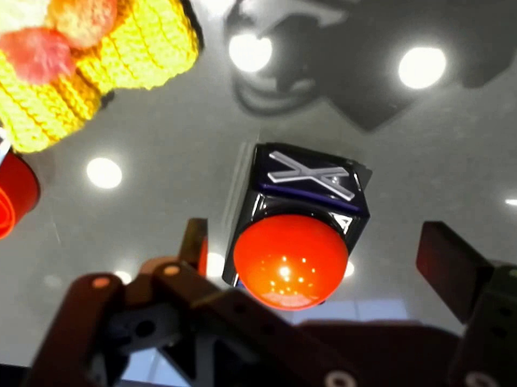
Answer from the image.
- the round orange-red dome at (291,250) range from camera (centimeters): 27.7
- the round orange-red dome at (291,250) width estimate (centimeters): 8.3
